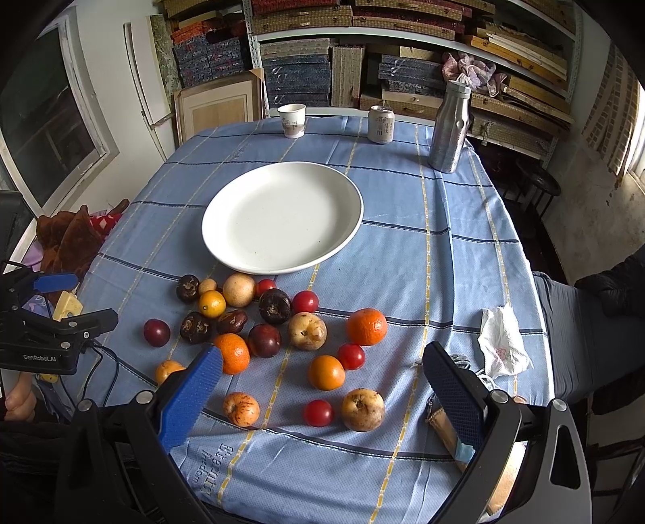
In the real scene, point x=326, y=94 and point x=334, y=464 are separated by 157.9 centimetres, point to point.
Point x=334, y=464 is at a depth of 20.2 centimetres.
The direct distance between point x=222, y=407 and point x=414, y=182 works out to 49.8 centimetres.
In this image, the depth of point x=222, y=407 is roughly 24.2 centimetres.
